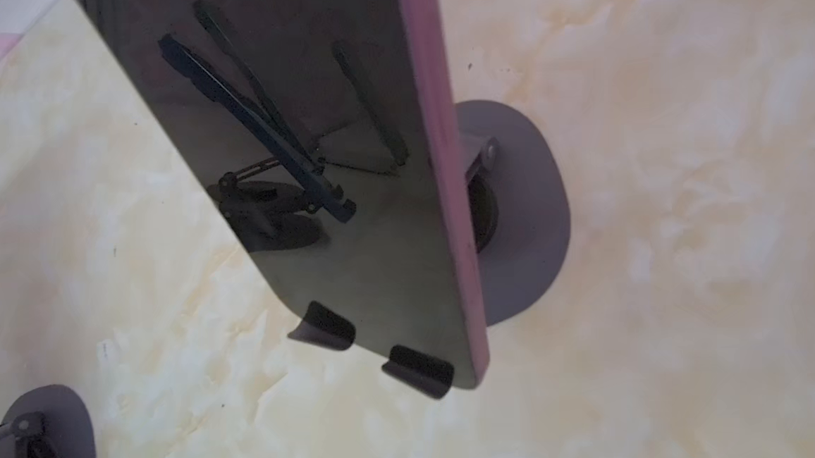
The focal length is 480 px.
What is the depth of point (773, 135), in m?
0.151
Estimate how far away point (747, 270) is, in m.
0.149
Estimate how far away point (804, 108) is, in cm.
14.9
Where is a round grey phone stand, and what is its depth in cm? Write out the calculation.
Location: (518, 194)
Endpoints: (504, 104), (533, 302)
Size in pixels = √((533 − 504)² + (302 − 104)²) = 200 px
True size ≈ 7.1 cm
Distance from the camera = focal length × true size ÷ size in pixels = 480 × 7.1 ÷ 200 = 17.0 cm
